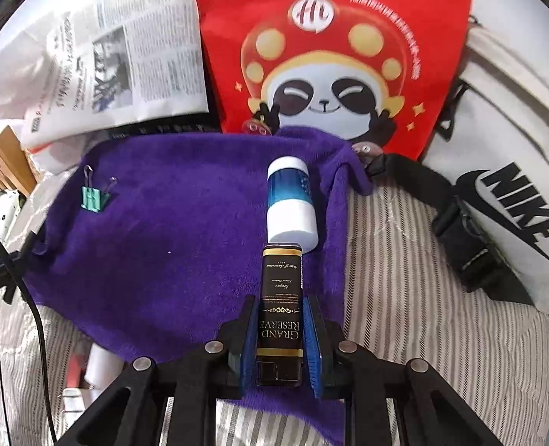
From the viewpoint, the surface at (254, 79) is farther than the surface at (303, 322) by approximately 84 millimeters.
In camera coordinates, the surface at (170, 240) has a depth of 193 millimeters.
Checking the surface at (247, 434) against the surface at (168, 388), the farther from the camera turns out to be the surface at (247, 434).
The camera depth at the surface at (240, 184) is 225 millimeters.
